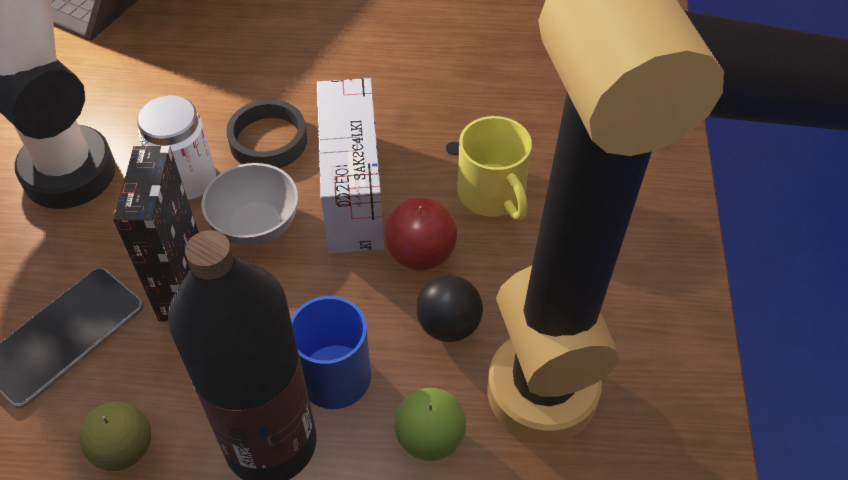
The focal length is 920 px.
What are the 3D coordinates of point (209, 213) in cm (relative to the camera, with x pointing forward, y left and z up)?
(100.0, 23.2, 2.9)

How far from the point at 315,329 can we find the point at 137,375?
186mm

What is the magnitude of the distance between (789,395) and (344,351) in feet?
3.329

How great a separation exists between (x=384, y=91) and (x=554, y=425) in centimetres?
49.8

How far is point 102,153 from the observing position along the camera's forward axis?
104.4cm

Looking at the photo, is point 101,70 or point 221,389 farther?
point 101,70

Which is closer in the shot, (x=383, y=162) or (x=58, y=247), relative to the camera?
(x=58, y=247)

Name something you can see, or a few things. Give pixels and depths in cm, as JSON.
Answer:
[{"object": "jar", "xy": [183, 139], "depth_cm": 97.4}]

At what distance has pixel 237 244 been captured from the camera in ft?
3.237

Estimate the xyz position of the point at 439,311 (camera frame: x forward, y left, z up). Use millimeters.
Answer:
(891, -15, -69)

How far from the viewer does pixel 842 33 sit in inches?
85.96

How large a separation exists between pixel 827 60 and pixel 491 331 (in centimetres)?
45.0

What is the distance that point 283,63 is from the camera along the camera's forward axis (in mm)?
1182

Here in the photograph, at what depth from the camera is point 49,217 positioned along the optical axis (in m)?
1.034

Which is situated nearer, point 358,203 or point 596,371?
point 596,371

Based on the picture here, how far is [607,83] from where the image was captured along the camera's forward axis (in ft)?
1.662

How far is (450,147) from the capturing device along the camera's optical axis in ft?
3.585

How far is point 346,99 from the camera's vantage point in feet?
3.302
